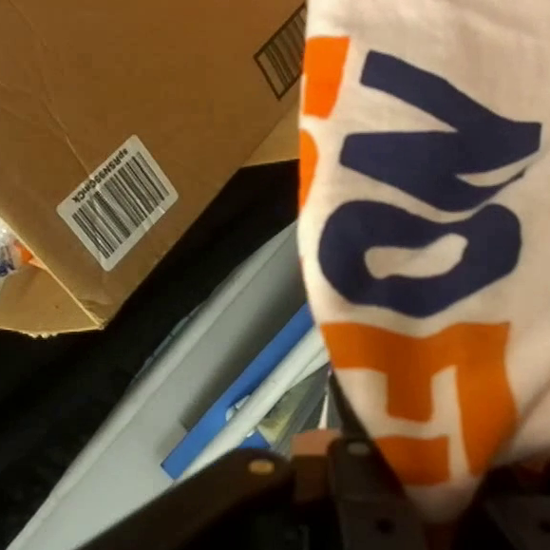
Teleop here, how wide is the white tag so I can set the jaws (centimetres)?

4.9 cm wide.

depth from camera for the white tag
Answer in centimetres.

Close to 44.8 cm.

